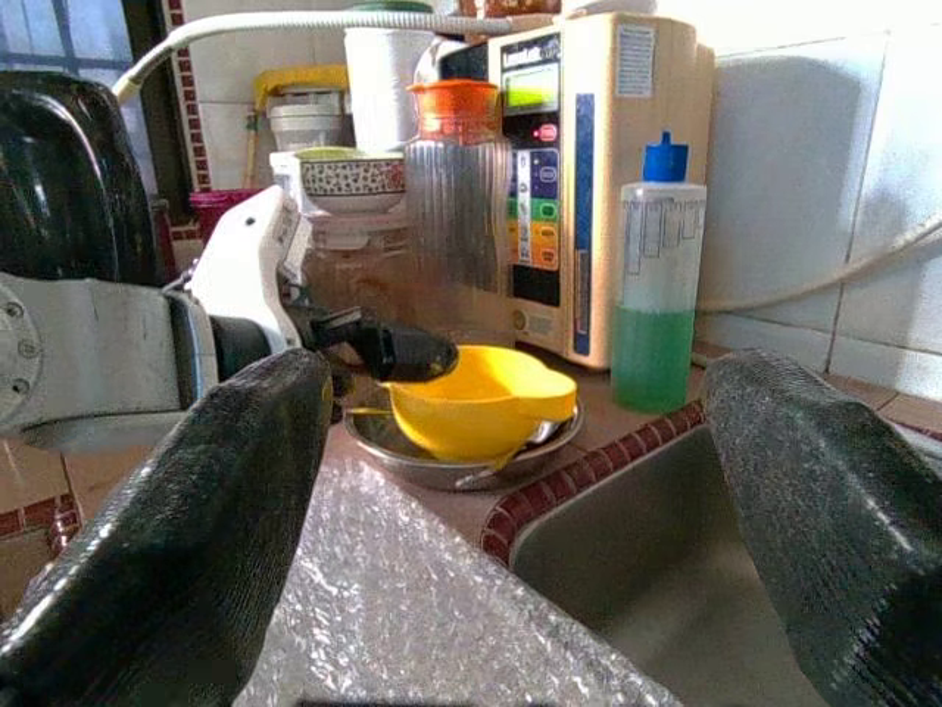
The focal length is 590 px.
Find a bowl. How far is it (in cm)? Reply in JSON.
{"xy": [345, 180], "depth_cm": 52.4}
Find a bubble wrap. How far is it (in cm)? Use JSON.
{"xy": [393, 611], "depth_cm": 24.9}
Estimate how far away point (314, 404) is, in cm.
9.3
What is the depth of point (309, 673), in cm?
22.2
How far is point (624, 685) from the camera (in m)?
0.208
